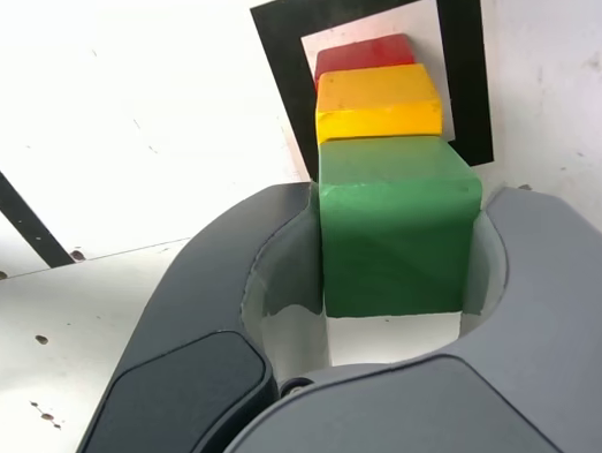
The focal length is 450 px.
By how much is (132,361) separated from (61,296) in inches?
11.37

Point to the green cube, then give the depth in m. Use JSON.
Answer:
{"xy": [394, 234], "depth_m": 0.104}

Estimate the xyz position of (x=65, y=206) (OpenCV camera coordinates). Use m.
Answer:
(-0.142, -0.012, 0.274)

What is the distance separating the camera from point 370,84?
0.499 feet

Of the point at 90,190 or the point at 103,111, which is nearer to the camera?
the point at 103,111

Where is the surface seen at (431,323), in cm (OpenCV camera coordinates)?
(9.1, 6.7, 30.9)

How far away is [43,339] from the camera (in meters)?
0.353

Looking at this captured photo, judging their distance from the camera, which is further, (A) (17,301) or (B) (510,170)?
(A) (17,301)

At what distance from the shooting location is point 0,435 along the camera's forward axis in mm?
450

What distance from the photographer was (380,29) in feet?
0.658

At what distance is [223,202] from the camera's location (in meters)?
0.264

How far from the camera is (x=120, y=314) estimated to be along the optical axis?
32.8 cm

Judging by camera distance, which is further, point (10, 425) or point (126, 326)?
point (10, 425)

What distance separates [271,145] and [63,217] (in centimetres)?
14.0

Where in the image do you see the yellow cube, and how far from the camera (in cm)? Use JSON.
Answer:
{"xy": [379, 100], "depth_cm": 13.7}

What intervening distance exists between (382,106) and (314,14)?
9.0 centimetres

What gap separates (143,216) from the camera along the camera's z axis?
0.274 metres

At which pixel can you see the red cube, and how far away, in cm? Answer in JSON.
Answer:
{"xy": [362, 57], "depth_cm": 19.5}

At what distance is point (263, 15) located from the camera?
0.201 metres

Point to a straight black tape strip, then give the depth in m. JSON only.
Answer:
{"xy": [2, 187], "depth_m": 0.268}

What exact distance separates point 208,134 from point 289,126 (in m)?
0.043
